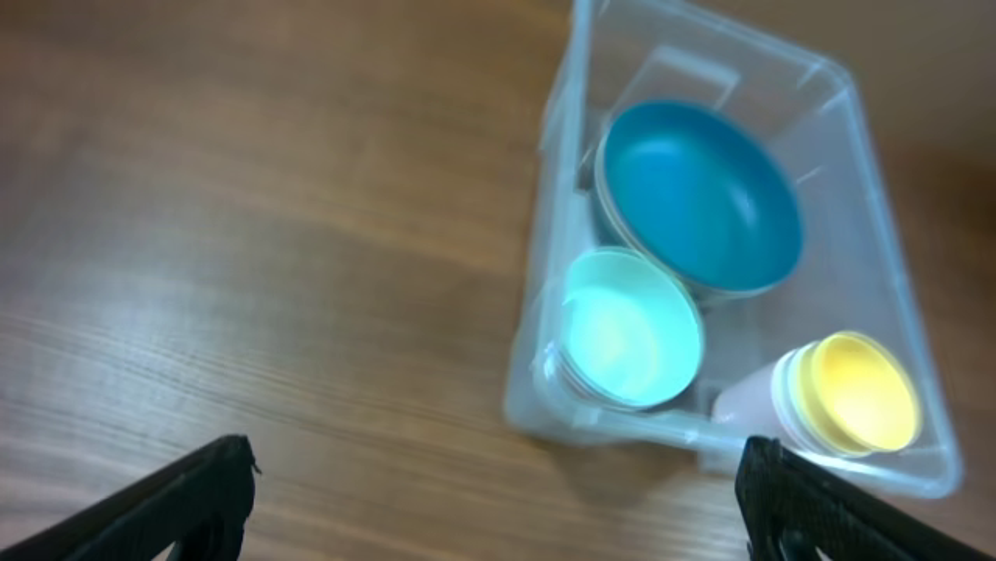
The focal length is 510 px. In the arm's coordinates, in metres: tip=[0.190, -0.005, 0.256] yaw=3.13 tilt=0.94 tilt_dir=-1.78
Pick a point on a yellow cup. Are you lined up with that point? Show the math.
Yellow cup: at (856, 391)
Going straight down, the gripper lands at: (390, 509)
Gap right in the image ~ 0.279 m
Gap up in the image ~ 0.069 m
Image right, in the arm's axes = (cos(yaw), sin(yaw)) = (cos(3.13), sin(3.13)) = (-1.000, 0.012)
Image up, in the arm's axes = (-sin(yaw), cos(yaw)) = (-0.012, -1.000)
Move = gap right * image right + gap up * image up = 0.279 * (-1.000, 0.012) + 0.069 * (-0.012, -1.000) = (-0.280, -0.066) m
New position = tip + move = (0.190, -0.005) + (-0.280, -0.066) = (-0.090, -0.071) m
Length of the move = sqrt((-0.280)**2 + (-0.066)**2) = 0.288 m
Lined up (within 0.02 m)? 0.288 >= 0.02, so no
